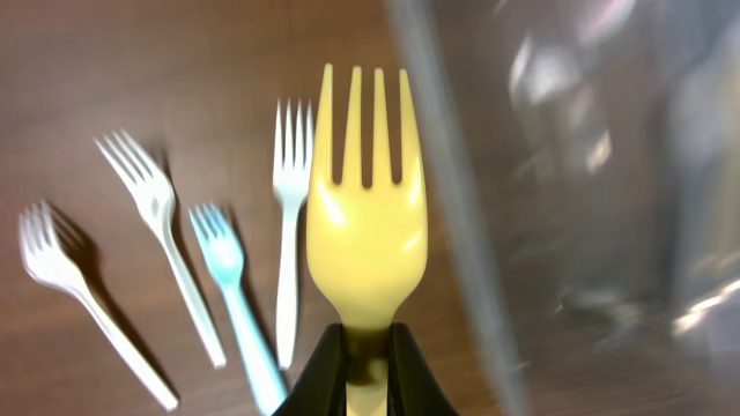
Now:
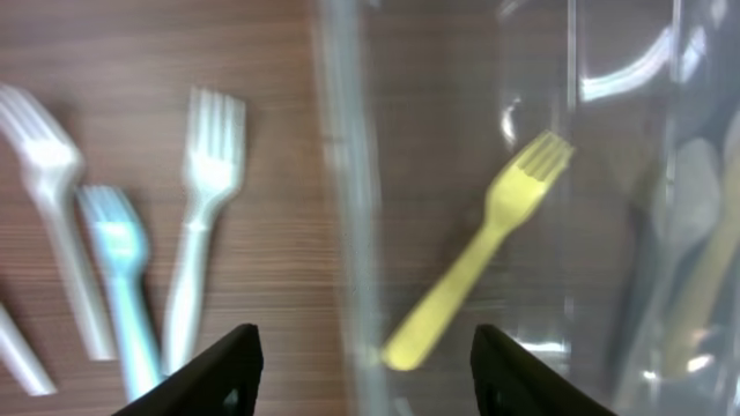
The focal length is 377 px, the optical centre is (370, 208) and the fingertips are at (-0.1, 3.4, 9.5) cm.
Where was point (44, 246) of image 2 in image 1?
[153, 274]
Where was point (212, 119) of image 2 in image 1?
[294, 131]
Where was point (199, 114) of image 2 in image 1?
[283, 129]
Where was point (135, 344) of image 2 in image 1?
[251, 344]
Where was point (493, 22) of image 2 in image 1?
out of view
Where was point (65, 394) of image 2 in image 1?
[188, 404]
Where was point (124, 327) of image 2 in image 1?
[238, 331]
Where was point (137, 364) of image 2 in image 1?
[255, 362]
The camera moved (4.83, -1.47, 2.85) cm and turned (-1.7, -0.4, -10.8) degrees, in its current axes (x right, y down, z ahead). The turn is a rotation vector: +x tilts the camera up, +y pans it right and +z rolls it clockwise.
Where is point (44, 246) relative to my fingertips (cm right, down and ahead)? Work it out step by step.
Same point in image 1: (153, 274)
Lens distortion: small
Without the rotation = (153, 274) rotated by (1.7, 0.4, 10.8) degrees = (150, 221)
Shift in x = 150 - 44 = 106 px
Pixels from centre = 150 - 370 = -220 px
Depth = (focal length * move right - pixels from centre * move ahead) / shift = (377 * 4.83 - (-220) * 2.85) / 106 = (1820.91 - (-627)) / 106 = 2447.91 / 106 = 23.1 cm
Right of the camera ~ -20.3 cm
Down from the camera ~ 2.4 cm
Offset = (right, down, depth) - fingertips = (-20.3, 2.4, 23.1) - (-0.1, 3.4, 9.5) = (-20.2, -1.0, 13.6) cm
Would the fingertips close on that exact spot? no
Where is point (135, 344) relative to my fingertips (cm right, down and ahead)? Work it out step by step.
Same point in image 1: (251, 344)
Lens distortion: small
Without the rotation = (251, 344) rotated by (1.7, 0.4, 10.8) degrees = (233, 307)
Shift in x = 233 - 135 = 98 px
Pixels from centre = 233 - 370 = -137 px
Depth = (focal length * move right - pixels from centre * move ahead) / shift = (377 * 4.83 - (-137) * 2.85) / 98 = (1820.91 - (-390.45)) / 98 = 2211.36 / 98 = 22.6 cm
Right of the camera ~ -14.3 cm
Down from the camera ~ 8.3 cm
Offset = (right, down, depth) - fingertips = (-14.3, 8.3, 22.6) - (-0.1, 3.4, 9.5) = (-14.2, 4.9, 13.1) cm
Would the fingertips close on that exact spot? no
